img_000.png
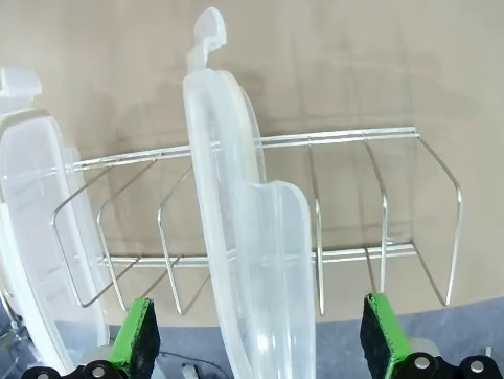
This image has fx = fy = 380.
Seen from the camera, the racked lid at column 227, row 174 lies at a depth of 0.11 meters.
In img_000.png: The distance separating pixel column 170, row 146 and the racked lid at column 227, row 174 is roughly 0.18 meters.
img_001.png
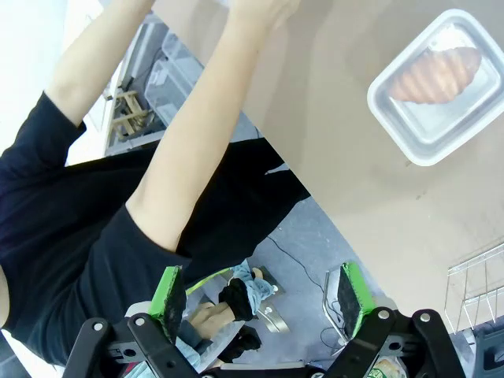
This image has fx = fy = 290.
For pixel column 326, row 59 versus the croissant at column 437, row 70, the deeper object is pixel column 326, row 59.
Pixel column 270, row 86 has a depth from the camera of 0.49 meters.
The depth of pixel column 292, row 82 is 0.46 meters.
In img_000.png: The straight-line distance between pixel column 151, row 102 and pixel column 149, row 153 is 0.04 meters.
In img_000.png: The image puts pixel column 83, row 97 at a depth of 0.28 meters.
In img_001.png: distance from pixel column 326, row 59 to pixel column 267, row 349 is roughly 3.02 meters
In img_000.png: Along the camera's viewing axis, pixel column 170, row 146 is 0.28 meters out.
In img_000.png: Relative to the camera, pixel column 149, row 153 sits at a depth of 0.28 meters.
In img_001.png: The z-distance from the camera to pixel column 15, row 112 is 1.33 meters.
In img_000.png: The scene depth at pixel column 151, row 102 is 0.27 meters.
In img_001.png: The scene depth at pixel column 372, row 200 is 0.46 meters.
